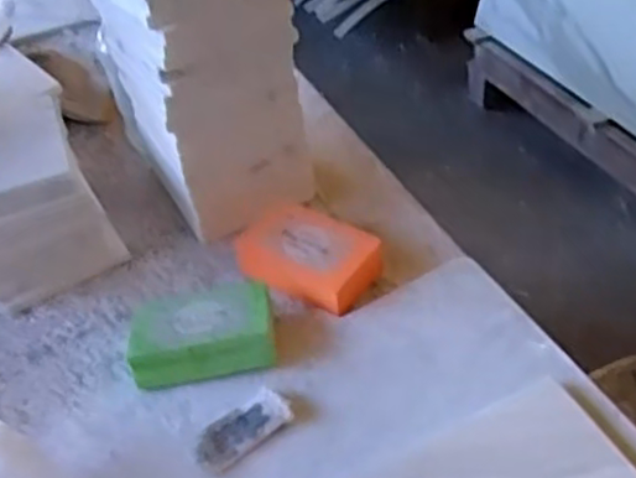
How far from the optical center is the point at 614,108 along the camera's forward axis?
175.3cm

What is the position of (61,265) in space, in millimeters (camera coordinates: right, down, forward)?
(-190, 20, 611)

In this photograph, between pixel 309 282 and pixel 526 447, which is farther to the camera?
pixel 309 282

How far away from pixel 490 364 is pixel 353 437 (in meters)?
0.103

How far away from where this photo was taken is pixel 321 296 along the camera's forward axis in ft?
1.897

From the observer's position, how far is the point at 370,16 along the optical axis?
7.558ft

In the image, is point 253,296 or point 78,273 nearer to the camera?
point 253,296

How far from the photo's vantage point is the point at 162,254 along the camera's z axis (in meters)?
0.657

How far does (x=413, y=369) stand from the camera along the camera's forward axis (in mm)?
540

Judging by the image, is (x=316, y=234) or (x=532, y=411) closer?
(x=532, y=411)

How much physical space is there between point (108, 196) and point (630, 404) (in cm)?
51.7

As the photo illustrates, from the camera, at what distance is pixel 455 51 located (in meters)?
2.437

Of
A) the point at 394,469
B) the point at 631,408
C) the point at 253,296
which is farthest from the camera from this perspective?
the point at 631,408

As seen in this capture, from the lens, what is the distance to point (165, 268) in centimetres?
64.8

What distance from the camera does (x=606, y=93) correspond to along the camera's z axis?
1.765 meters

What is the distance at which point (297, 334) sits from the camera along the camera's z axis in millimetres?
572

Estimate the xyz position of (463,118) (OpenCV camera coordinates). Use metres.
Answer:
(0.378, -0.313, 2.165)

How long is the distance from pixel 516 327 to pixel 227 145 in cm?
24.4

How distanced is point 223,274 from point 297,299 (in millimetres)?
70

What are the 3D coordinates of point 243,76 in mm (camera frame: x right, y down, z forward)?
(-52, -113, 578)

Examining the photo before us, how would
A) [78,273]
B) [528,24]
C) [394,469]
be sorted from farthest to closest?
[528,24]
[78,273]
[394,469]

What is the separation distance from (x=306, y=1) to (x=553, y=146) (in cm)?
76.4

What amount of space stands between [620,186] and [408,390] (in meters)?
1.503
